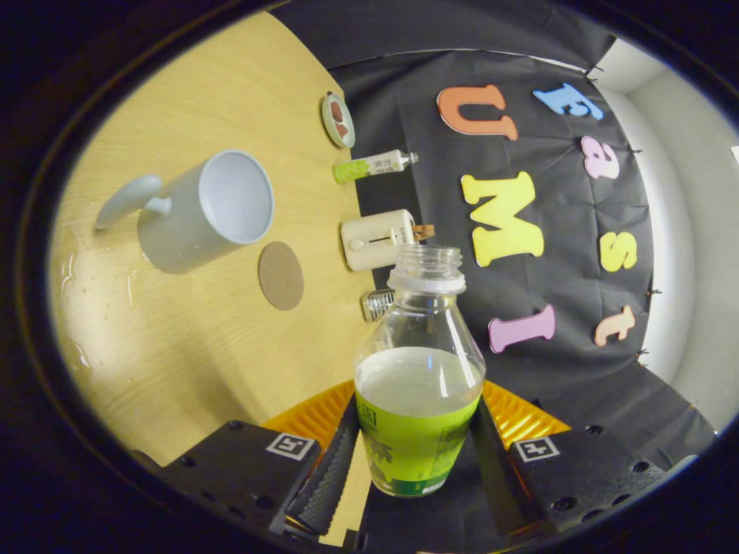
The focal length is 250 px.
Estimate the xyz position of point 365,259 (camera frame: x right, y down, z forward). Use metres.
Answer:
(-0.010, -0.044, 0.549)

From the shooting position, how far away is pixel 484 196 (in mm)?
721

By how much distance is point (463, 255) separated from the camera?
78.3 cm

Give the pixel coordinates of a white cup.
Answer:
(205, 209)

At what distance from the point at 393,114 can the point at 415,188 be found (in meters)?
0.336

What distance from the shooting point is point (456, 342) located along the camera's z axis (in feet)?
0.304

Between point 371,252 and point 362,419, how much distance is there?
45.7cm

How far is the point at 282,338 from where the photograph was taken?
1.136 feet

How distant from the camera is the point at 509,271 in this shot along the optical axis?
0.774m

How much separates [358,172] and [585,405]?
1295 mm

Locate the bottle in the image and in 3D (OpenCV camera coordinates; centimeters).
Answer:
(419,369), at (1.8, 4.1, 8.9)

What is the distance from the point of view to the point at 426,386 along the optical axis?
0.085 meters

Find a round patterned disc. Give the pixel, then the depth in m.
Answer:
[338,120], 0.586 m

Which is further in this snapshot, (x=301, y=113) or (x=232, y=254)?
(x=301, y=113)

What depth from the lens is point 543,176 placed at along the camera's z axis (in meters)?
0.661

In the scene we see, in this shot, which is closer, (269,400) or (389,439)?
(389,439)

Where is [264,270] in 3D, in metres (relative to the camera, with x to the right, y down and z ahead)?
(-0.150, -0.011, 0.329)

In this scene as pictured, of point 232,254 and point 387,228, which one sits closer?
point 232,254

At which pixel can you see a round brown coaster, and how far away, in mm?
(281, 275), 378 mm

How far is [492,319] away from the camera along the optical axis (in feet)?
2.651

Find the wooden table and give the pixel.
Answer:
(182,346)

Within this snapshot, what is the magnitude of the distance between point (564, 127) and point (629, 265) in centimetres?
77.8
